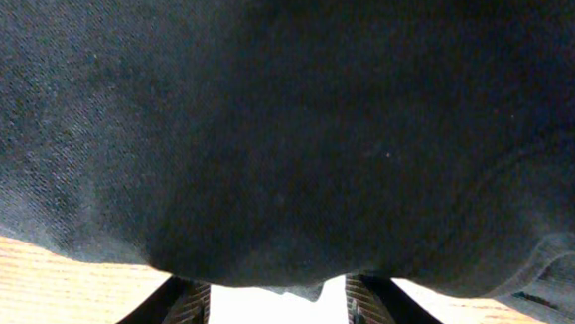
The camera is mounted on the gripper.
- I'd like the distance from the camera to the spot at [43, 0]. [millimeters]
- 71 mm.
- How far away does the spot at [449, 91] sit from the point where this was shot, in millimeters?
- 73 mm.
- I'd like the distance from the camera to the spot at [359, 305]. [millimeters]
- 81 mm.
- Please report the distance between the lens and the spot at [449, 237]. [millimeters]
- 79 mm.
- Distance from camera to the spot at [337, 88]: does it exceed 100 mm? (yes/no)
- No.
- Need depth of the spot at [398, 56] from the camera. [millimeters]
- 71 mm.
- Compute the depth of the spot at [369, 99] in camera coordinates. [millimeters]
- 73 mm.
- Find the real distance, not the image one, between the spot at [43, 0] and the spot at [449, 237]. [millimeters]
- 110 mm.
